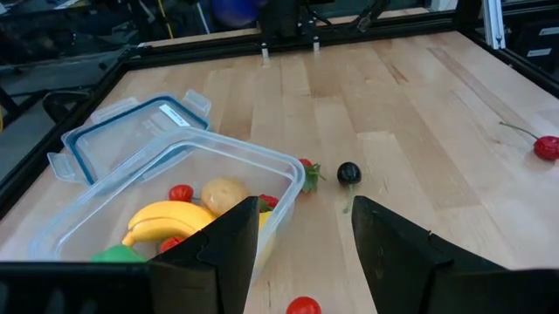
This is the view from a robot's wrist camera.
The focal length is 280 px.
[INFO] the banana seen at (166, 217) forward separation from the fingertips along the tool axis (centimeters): 12.9
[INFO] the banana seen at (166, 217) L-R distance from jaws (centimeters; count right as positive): -11.7
